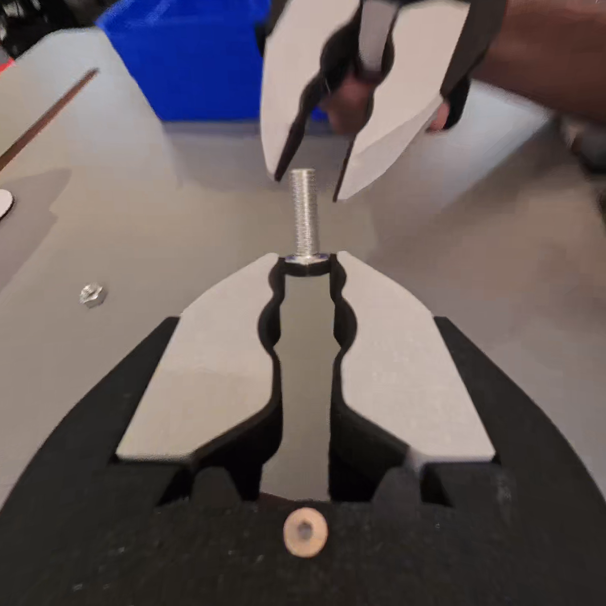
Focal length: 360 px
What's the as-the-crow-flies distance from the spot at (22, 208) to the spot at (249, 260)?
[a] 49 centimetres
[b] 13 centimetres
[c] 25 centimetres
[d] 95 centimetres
c
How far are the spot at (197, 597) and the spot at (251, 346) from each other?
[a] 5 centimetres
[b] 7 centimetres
a
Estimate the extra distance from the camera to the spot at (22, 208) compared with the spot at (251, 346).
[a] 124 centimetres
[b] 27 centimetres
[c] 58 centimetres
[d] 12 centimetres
b
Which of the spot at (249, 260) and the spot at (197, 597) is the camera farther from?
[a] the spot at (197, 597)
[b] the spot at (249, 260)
b
